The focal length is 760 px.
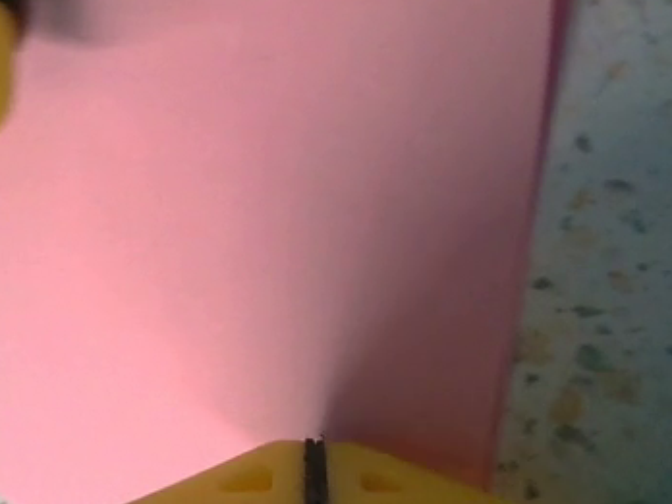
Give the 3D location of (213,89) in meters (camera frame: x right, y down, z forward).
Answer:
(-0.014, -0.019, 0.086)

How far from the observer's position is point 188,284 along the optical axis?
0.327 feet

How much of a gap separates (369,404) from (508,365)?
19 millimetres

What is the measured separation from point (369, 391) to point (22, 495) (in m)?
0.09

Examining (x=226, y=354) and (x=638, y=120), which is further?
(x=226, y=354)

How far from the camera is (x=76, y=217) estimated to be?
0.11m

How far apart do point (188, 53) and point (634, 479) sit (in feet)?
0.22

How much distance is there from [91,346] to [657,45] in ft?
0.29

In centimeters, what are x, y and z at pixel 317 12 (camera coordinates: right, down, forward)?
(-0.2, -2.4, 7.5)

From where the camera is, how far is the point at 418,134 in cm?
7.5

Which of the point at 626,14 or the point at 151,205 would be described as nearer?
the point at 626,14

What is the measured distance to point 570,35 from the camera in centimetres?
6.5

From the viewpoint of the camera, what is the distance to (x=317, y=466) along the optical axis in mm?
83

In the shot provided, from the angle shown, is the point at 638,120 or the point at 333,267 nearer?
the point at 638,120

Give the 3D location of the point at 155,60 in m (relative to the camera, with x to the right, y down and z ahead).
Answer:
(-0.022, -0.023, 0.088)

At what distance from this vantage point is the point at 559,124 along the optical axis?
2.68 inches

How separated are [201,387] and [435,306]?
0.04m

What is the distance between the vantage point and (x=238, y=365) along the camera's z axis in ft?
0.33

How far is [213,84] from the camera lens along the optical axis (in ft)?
0.28

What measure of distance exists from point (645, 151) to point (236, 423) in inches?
2.56

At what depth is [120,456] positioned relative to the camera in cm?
12.2
